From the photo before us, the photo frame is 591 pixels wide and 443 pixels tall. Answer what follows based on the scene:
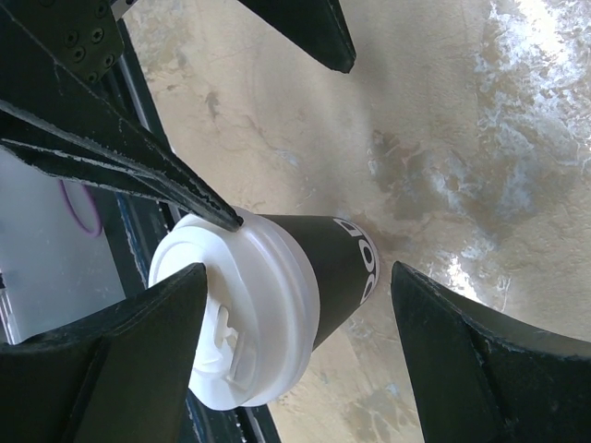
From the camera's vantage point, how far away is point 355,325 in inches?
9.87

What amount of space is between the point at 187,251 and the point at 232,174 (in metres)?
0.162

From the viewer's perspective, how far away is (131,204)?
386 mm

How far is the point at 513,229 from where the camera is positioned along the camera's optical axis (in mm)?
188

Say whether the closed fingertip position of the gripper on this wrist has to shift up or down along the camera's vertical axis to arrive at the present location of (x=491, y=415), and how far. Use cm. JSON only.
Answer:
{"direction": "down", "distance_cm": 1.9}

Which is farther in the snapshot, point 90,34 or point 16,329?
point 16,329

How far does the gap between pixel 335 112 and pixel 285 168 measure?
2.20 inches

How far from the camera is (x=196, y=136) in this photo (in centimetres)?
32.4

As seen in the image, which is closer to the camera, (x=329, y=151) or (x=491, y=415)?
(x=491, y=415)

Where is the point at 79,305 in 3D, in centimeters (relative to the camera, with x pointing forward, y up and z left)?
(48.8, -10.7, 30.2)

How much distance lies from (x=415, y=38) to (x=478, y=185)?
9.1cm

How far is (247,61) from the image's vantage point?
28.0 cm

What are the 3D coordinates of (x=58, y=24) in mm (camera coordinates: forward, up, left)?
(113, 64, 77)

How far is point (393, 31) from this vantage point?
213 millimetres

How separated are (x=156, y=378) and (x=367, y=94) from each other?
0.197 meters

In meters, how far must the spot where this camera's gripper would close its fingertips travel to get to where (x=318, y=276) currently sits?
0.012

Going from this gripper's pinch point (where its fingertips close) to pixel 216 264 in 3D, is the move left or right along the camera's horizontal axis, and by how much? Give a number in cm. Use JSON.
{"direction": "left", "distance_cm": 3.2}

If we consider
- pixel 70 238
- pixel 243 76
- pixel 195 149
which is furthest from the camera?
pixel 70 238

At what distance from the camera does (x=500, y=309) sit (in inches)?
7.74

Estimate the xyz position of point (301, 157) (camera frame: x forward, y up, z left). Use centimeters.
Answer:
(26.1, 5.0, 0.1)

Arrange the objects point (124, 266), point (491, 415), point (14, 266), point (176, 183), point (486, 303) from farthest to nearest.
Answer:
point (14, 266) > point (124, 266) > point (486, 303) > point (176, 183) > point (491, 415)

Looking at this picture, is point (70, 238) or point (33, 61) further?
point (70, 238)

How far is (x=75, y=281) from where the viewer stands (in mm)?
489

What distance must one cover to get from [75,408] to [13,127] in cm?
9.2

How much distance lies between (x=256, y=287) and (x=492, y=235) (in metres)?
0.135

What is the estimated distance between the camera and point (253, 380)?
13.6 cm

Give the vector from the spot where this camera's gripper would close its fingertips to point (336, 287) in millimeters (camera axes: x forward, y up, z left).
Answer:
(22, -11, -17)
